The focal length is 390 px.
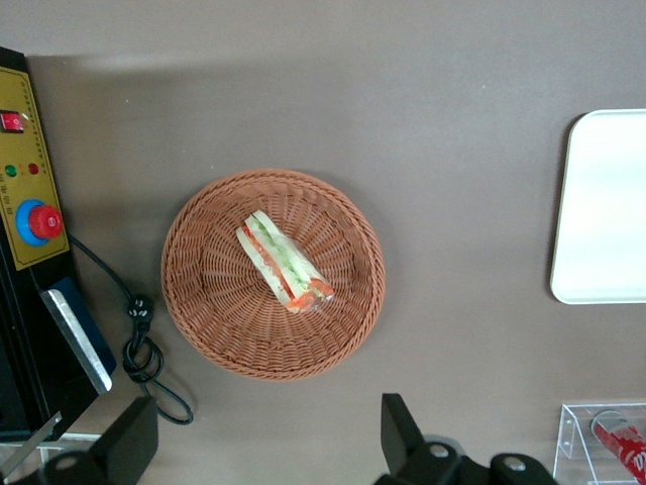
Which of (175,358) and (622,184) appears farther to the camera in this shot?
(175,358)

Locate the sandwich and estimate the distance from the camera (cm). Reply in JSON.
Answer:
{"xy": [284, 263], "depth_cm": 49.3}

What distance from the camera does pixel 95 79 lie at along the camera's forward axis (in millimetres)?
516

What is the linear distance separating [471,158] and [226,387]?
498 mm

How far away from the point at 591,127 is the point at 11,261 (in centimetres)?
73.8

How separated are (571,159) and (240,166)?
0.447 m

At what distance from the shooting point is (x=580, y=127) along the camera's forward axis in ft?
1.680

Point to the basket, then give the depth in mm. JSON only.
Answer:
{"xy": [211, 303], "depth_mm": 560}

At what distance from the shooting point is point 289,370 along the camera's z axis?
547mm

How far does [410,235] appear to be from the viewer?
1.814 ft

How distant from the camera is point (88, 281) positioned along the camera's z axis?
1.899 ft

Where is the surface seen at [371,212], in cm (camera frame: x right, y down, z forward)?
(6.4, -4.9, 54.7)

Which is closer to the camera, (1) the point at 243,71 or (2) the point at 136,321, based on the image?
(1) the point at 243,71

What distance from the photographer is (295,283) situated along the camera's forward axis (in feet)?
1.592

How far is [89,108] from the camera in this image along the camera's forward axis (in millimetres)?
524

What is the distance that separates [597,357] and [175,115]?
70.4cm

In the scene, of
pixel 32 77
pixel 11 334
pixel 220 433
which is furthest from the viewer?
pixel 220 433

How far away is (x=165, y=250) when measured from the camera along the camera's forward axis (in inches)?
20.21

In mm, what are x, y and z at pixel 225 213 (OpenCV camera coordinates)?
(-135, -46, 528)
